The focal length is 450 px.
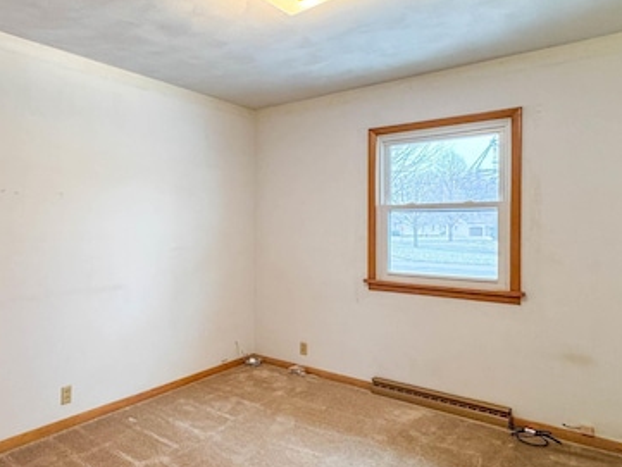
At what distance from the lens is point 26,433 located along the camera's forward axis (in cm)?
247

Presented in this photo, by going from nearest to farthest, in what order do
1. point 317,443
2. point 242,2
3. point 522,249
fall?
point 242,2, point 317,443, point 522,249

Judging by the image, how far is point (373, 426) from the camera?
3178mm

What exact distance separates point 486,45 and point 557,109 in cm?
61

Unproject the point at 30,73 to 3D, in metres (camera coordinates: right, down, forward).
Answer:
(-1.74, -1.00, 2.52)

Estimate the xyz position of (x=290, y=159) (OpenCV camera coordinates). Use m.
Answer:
(-0.24, -0.69, 4.31)

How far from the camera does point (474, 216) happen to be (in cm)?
360

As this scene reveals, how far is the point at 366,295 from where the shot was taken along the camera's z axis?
3.96 metres

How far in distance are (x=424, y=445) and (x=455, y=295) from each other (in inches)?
43.8

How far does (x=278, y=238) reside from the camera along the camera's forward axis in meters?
4.38

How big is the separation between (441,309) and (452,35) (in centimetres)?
189

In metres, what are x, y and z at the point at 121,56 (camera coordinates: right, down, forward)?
(-1.28, -1.19, 2.86)

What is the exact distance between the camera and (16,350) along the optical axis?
7.96ft

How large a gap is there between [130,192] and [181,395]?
166 cm

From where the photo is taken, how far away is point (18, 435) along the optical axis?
2.42 m

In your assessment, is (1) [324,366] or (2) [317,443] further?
(1) [324,366]

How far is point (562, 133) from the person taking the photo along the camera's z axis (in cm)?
329

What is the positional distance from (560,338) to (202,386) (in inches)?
102

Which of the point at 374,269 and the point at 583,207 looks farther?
the point at 374,269

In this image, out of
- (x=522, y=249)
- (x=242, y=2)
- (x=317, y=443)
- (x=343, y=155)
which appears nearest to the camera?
(x=242, y=2)

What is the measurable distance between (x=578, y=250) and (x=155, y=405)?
3.03 metres

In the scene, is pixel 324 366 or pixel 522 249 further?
pixel 324 366

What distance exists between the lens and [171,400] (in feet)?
10.9
